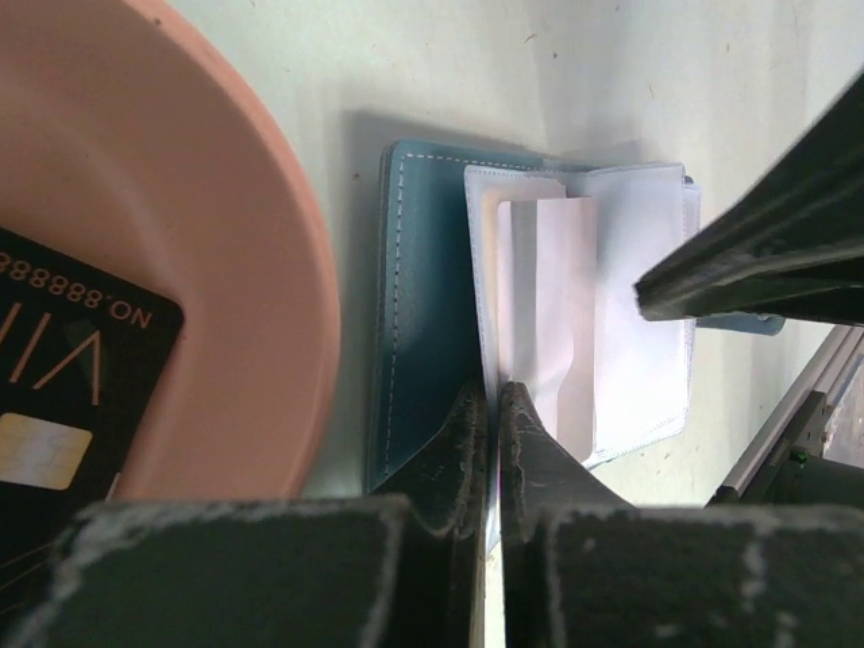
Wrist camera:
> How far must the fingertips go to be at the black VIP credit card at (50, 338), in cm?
9.4
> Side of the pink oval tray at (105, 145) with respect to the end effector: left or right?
left
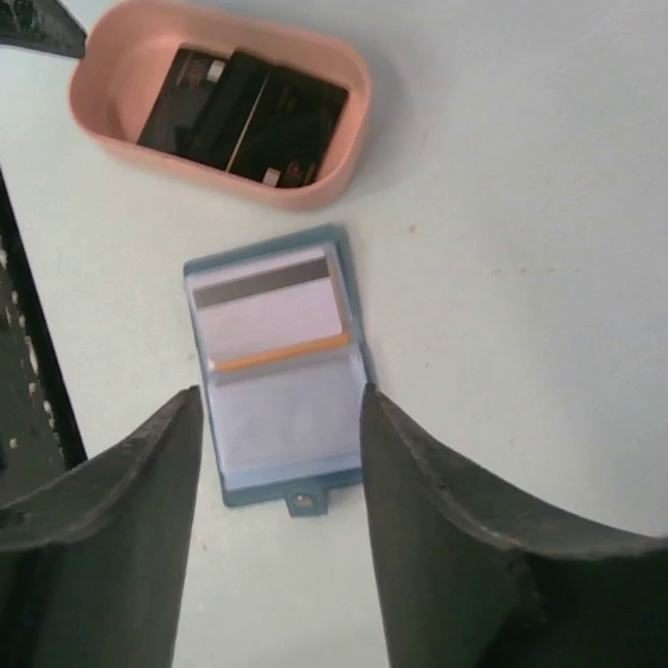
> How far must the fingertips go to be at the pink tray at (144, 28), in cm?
35.0
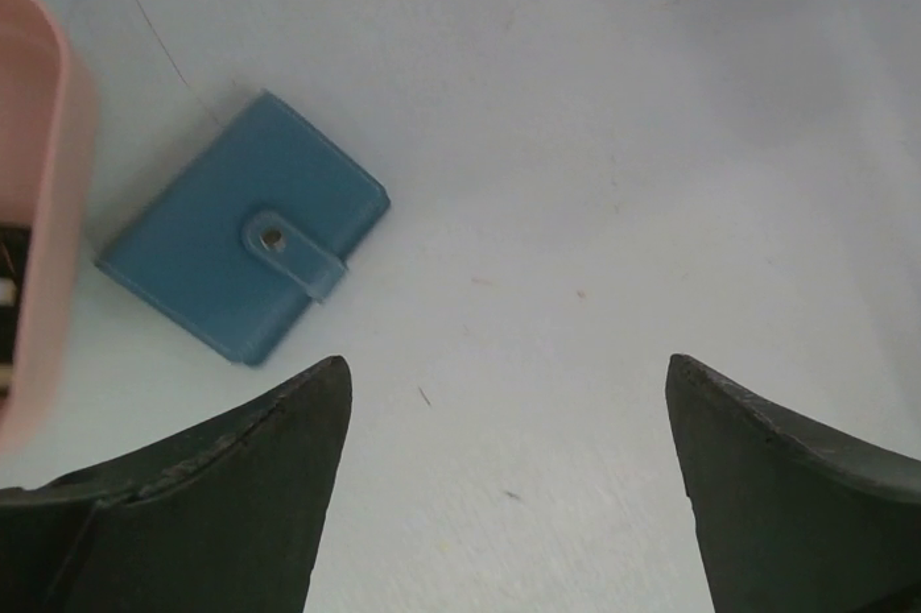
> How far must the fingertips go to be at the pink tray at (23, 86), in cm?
24.5
